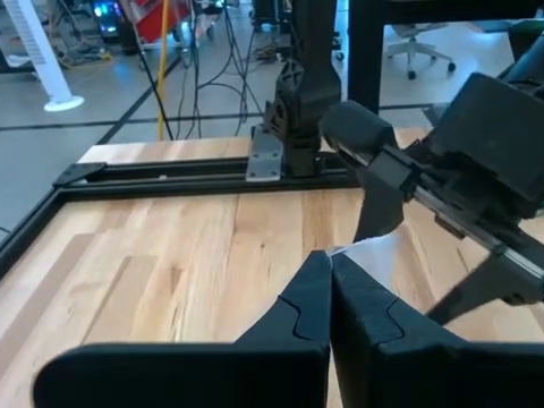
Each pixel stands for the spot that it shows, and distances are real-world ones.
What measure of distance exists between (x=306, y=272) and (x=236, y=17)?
4.082 m

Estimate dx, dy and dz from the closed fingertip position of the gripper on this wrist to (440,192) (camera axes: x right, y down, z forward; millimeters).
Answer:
(76, -27, 88)

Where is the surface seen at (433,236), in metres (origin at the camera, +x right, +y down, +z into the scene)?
(0.197, 0.039, 0.435)

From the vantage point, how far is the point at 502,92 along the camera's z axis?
139 mm

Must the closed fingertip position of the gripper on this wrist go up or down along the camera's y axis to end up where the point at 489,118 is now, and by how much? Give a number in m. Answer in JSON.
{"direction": "up", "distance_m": 0.055}

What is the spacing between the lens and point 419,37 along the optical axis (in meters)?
3.498

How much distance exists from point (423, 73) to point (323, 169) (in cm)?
283.0

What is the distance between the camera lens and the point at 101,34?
383.3cm

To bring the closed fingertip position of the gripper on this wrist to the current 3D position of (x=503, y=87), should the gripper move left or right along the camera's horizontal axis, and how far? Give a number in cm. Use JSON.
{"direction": "right", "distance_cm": 7.4}

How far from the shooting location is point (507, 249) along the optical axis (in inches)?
7.02

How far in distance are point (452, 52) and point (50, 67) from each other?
11.016 feet

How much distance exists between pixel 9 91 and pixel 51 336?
3937 millimetres

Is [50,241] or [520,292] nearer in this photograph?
[520,292]

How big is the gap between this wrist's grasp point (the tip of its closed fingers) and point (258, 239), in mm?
356

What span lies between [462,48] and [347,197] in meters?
3.575

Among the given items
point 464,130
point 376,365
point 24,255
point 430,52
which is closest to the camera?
point 376,365

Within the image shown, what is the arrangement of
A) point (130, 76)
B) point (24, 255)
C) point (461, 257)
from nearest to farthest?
1. point (461, 257)
2. point (24, 255)
3. point (130, 76)

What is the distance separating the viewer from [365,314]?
2.62 inches

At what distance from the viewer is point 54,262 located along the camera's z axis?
18.48 inches

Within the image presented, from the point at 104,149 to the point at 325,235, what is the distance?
1.523 ft

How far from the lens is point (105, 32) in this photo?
381.1cm

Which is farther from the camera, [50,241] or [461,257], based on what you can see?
[50,241]

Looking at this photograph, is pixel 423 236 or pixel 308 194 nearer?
pixel 423 236

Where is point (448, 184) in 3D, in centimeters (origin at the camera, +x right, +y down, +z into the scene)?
(9.4, -1.1, 19.1)

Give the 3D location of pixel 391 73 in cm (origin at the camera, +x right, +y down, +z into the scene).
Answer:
(98.9, -108.0, 297.6)

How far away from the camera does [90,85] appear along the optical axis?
134.18 inches

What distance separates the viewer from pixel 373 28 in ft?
2.493
